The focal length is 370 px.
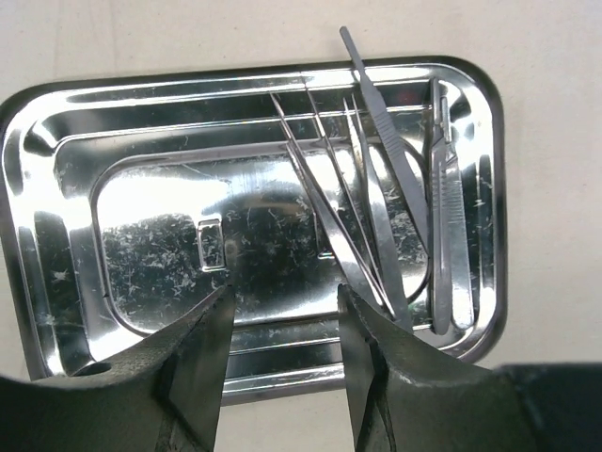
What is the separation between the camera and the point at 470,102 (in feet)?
0.600

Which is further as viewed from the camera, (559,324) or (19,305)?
(559,324)

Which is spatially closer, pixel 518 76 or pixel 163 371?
pixel 163 371

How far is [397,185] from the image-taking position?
0.189 m

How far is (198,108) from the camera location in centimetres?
17.6

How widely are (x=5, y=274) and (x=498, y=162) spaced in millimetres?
254

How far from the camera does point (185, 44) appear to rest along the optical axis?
174 millimetres

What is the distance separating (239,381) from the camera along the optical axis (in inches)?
7.70

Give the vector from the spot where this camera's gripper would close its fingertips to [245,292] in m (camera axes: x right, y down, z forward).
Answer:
(-0.023, 0.008, 0.041)

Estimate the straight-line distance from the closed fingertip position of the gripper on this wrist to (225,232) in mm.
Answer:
54

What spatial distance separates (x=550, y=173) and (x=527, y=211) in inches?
0.94

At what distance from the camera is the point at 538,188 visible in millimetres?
198

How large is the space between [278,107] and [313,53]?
0.105 feet

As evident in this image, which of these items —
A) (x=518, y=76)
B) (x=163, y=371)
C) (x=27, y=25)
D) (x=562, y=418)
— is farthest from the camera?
(x=518, y=76)

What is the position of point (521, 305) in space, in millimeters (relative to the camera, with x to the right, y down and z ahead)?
(122, 43, 206)

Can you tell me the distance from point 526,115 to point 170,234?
0.641 feet

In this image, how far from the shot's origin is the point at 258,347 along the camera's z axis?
0.194 m

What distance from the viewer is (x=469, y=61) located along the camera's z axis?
185 millimetres

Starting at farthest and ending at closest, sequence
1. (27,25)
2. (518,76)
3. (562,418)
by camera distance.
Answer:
1. (518,76)
2. (27,25)
3. (562,418)

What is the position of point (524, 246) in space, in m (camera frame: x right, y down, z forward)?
(0.121, 0.010, 0.202)

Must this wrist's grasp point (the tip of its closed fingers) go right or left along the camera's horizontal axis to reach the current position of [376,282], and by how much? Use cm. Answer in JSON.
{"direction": "right", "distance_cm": 4.5}

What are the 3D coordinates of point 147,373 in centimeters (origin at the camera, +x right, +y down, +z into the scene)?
(-3.0, 2.7, 6.7)

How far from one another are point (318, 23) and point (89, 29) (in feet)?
0.353

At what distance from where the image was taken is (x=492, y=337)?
20.3cm

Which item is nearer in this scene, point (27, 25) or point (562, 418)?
point (562, 418)

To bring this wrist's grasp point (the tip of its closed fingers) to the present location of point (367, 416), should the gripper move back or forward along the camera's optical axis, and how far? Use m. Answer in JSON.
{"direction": "back", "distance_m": 0.061}

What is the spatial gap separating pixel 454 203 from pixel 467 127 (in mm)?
39
